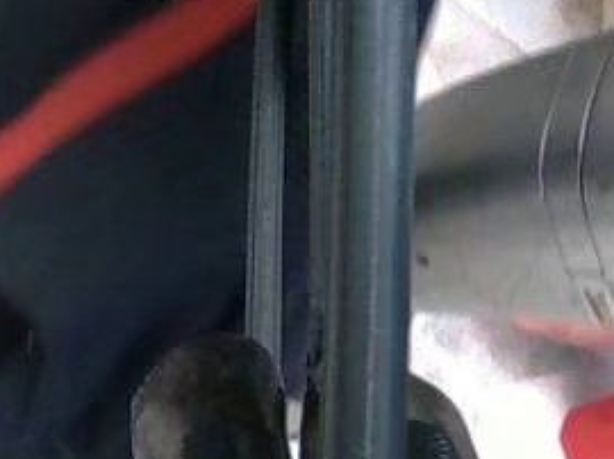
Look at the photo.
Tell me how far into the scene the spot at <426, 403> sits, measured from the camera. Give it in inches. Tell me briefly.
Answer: The spot at <426, 403> sits 3.1in from the camera.
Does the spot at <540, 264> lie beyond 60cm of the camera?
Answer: No.
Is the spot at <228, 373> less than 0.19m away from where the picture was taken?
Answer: Yes.
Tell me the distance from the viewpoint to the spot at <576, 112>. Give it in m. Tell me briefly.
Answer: Seen from the camera, the spot at <576, 112> lies at a depth of 0.312m.
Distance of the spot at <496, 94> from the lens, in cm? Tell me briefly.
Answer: The camera sees the spot at <496, 94> at a depth of 34.0cm.
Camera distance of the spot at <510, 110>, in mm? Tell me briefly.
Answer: From the viewpoint of this photo, the spot at <510, 110> is 331mm away.
